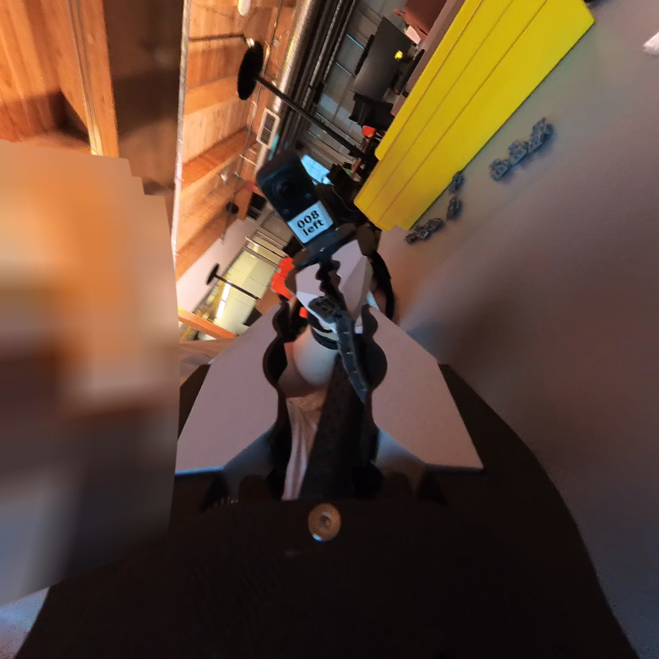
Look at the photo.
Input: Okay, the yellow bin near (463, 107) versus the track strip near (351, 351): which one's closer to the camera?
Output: The closer one is the track strip.
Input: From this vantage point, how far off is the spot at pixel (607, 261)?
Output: The depth is 13.9 cm.
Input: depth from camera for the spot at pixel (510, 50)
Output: The depth is 28.0 cm.
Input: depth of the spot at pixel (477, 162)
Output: Somewhere near 34.1 cm.
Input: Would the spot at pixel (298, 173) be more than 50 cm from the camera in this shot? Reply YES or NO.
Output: NO
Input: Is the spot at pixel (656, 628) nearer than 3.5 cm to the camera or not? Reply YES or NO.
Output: NO
